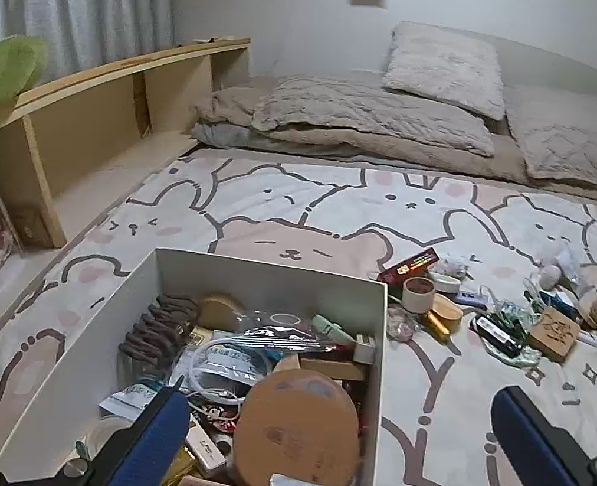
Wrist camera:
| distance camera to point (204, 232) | 64 centimetres. |
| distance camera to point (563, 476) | 5 centimetres. |
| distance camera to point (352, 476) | 23 centimetres. |
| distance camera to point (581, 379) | 34 centimetres. |
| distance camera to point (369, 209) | 72 centimetres. |
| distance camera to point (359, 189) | 79 centimetres. |
